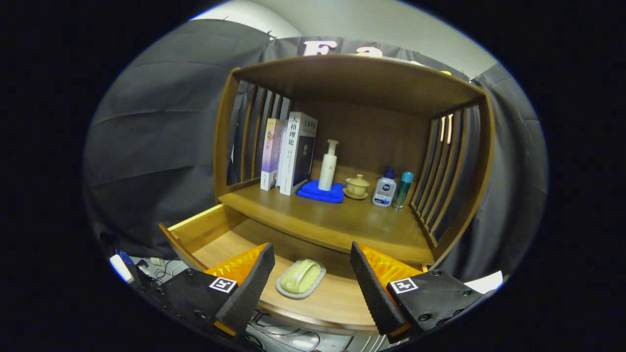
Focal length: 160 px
The image puts the teal bottle at pixel (403, 190) at a depth of 44.1 cm.
The distance from the camera to the grey oval dish at pixel (301, 277) is 25.2 cm.
The z-distance from the camera to the blue cloth at pixel (320, 194) is 45.6 cm.
Between the white pump bottle at pixel (328, 166) and the spot at pixel (209, 187), the greater distance from the camera belongs to the spot at pixel (209, 187).
In this image, the depth of the countertop at pixel (333, 219) is roughly 35.7 cm.
